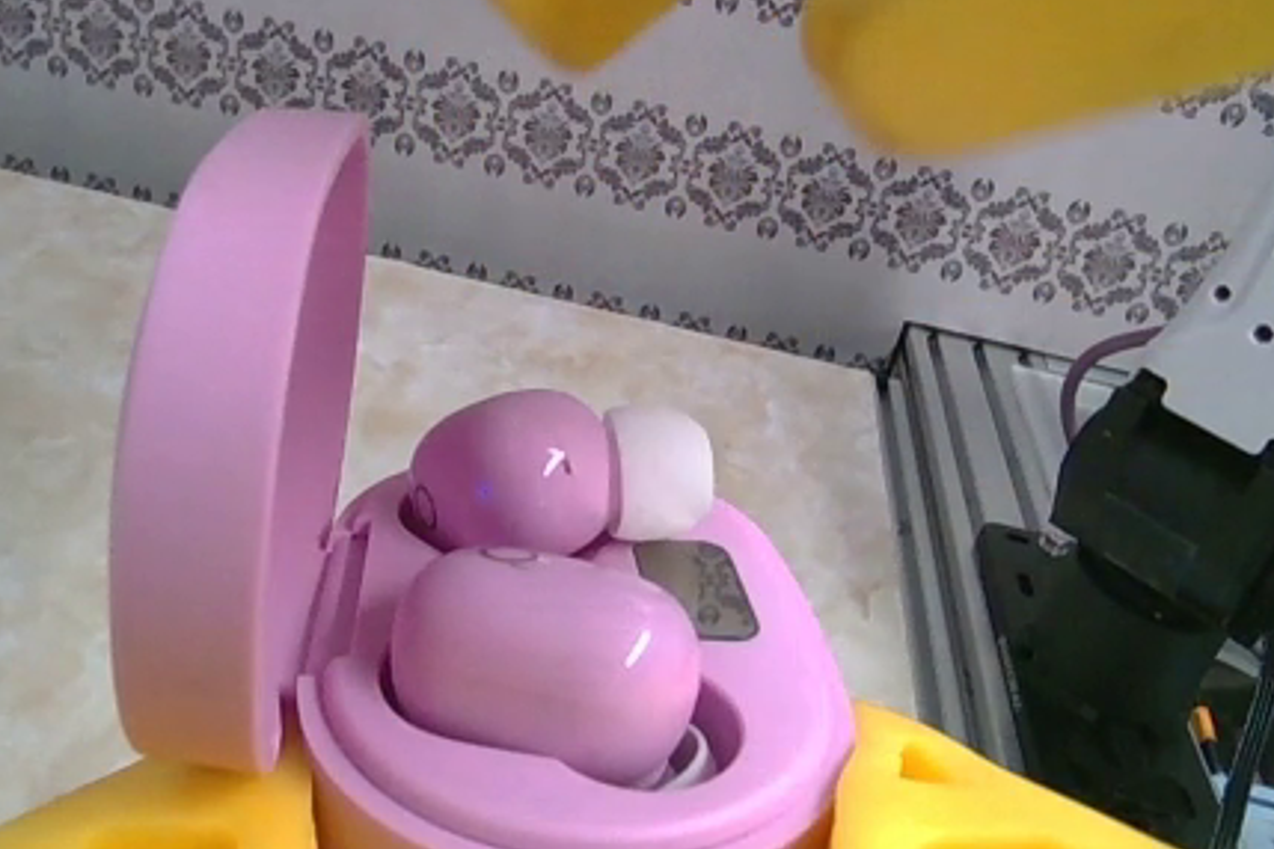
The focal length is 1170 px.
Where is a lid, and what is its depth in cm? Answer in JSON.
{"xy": [242, 437], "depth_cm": 6.6}
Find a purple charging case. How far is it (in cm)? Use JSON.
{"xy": [583, 835], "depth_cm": 6.9}
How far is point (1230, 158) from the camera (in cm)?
67.6
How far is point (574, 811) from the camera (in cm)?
7.0
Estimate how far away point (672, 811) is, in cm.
7.1
